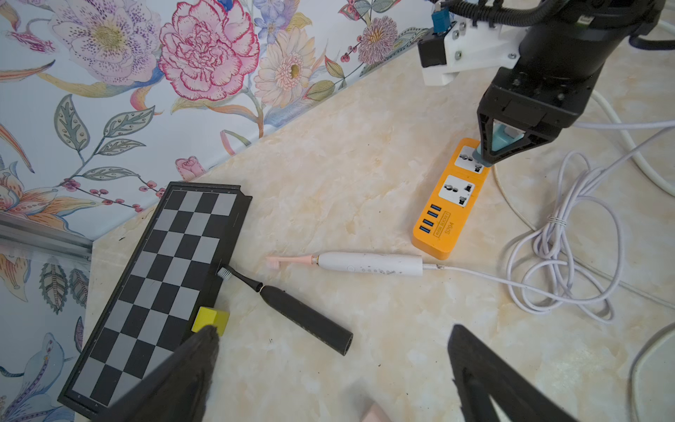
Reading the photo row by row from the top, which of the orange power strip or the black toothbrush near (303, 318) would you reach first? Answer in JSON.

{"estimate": "the orange power strip"}

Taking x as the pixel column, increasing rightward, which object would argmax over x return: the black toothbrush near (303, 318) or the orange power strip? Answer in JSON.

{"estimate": "the orange power strip"}

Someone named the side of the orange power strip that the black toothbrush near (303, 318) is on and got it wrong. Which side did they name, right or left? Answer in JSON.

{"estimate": "right"}

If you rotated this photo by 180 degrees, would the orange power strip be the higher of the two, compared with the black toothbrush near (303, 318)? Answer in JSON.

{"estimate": "no"}

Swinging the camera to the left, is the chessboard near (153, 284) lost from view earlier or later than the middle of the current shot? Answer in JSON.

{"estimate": "later"}

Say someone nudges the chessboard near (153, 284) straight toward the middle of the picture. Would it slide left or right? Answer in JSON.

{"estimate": "right"}

